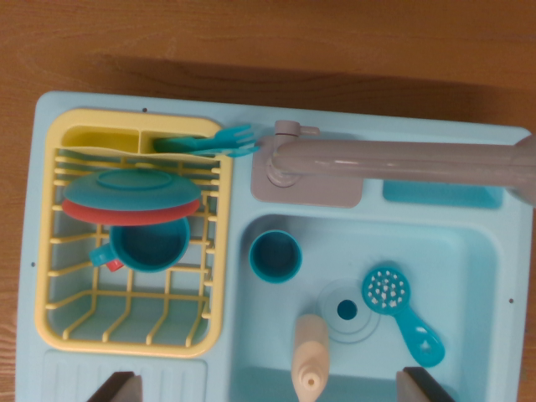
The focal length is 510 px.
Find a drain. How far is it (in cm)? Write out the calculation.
Location: (353, 322)
Endpoints: (330, 282), (361, 339)
Span in the image = √((361 - 330)² + (339 - 282)²) = 65 px
Real span ≈ 5.8 cm
Distance = focal length · real span / span in the image = 510 · 5.8 / 65 = 45.5 cm
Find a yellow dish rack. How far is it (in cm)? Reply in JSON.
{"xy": [97, 310], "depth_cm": 45.4}
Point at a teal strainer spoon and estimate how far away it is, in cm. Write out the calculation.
Location: (386, 291)
Endpoints: (369, 272), (443, 355)
Span in the image = √((443 - 369)² + (355 - 272)²) = 111 px
Real span ≈ 9.7 cm
Distance = focal length · real span / span in the image = 510 · 9.7 / 111 = 44.6 cm
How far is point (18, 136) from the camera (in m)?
0.500
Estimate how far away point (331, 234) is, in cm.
45.9
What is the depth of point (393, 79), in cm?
49.8
